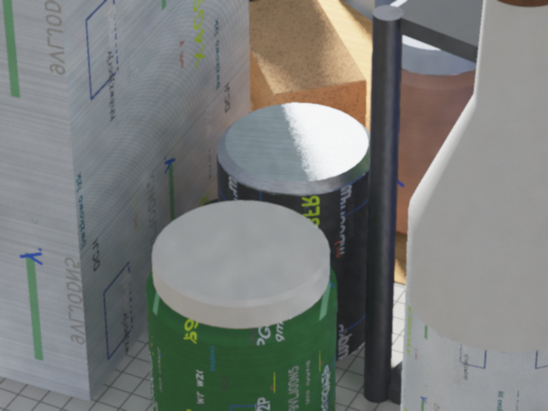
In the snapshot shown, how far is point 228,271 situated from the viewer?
34.92 inches

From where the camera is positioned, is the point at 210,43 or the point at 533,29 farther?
the point at 210,43

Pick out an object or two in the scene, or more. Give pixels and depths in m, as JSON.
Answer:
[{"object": "box", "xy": [301, 59], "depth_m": 1.178}]

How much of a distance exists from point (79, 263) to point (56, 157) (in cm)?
5.6

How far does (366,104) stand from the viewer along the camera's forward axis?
1.169m

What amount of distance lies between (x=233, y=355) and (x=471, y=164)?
0.547ft

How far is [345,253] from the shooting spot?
97.6 cm

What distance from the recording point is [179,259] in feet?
2.935

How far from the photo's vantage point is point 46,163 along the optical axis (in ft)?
3.019

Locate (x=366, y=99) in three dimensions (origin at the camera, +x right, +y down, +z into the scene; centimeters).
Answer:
(5.1, -5.8, 116.7)

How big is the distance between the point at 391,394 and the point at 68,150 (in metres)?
0.199

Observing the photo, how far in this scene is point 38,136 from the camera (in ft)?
2.998

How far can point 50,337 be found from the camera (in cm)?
97.9

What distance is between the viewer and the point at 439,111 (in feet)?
3.430

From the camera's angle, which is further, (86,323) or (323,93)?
(323,93)

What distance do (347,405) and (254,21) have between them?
0.990 feet

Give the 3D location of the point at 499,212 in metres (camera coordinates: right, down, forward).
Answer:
(0.081, 0.003, 0.761)
